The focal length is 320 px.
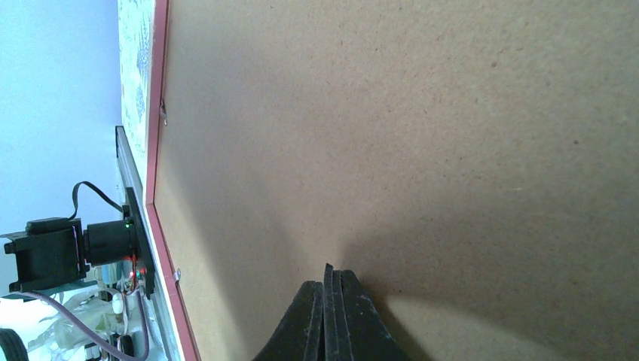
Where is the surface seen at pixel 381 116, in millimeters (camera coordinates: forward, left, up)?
(86, -16, 18)

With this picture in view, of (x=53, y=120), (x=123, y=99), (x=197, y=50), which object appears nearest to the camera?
(x=197, y=50)

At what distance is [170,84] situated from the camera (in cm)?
25.4

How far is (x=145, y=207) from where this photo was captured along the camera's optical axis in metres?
0.370

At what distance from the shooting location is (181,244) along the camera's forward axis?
0.278 m

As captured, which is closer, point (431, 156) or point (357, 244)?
point (431, 156)

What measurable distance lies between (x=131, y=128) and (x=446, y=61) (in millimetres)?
568

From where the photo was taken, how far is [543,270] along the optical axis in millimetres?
60

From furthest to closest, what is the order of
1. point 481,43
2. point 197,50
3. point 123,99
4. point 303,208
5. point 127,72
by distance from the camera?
point 123,99, point 127,72, point 197,50, point 303,208, point 481,43

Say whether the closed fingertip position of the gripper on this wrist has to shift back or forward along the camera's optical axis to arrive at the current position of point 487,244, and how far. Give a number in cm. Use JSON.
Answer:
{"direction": "back", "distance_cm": 2.8}

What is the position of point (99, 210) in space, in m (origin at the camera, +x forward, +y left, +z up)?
(0.760, 0.526, -0.064)

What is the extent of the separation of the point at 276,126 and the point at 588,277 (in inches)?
4.20

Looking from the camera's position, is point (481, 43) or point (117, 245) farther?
point (117, 245)

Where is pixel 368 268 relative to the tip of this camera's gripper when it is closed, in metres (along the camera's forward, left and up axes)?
(0.001, -0.012, 0.009)

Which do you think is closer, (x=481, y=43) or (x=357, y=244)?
(x=481, y=43)

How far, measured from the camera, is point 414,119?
3.09 inches

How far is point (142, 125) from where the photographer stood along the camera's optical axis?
1.391ft

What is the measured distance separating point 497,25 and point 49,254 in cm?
52.6

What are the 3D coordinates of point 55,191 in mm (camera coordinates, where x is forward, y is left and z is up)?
(690, 573, -17)

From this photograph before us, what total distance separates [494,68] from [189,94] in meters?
0.202

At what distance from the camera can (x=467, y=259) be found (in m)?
0.071

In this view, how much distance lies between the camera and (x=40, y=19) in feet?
1.733

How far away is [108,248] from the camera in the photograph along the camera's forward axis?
0.457m

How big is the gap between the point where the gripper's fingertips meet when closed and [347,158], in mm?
42

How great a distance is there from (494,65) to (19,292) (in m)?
0.536

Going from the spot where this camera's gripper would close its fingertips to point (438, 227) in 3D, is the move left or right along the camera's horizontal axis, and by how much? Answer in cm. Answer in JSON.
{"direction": "right", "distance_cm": 2.6}
